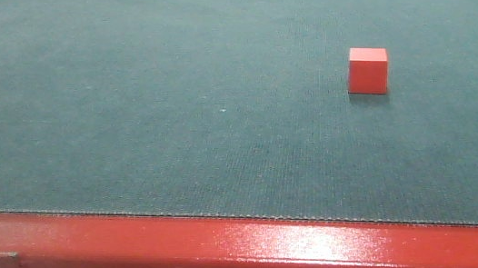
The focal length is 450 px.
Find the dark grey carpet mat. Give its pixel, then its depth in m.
(199, 91), 0.450 m
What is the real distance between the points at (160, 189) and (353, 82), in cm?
20.9
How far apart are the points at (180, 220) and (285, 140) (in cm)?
11.3
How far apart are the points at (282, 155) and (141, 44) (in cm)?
32.8
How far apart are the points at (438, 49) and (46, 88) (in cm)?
44.0
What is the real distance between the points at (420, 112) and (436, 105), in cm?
2.3
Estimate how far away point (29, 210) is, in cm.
28.3
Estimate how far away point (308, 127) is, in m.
0.376
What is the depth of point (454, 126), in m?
0.369
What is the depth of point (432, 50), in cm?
53.7
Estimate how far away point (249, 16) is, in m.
0.706
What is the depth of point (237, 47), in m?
0.571
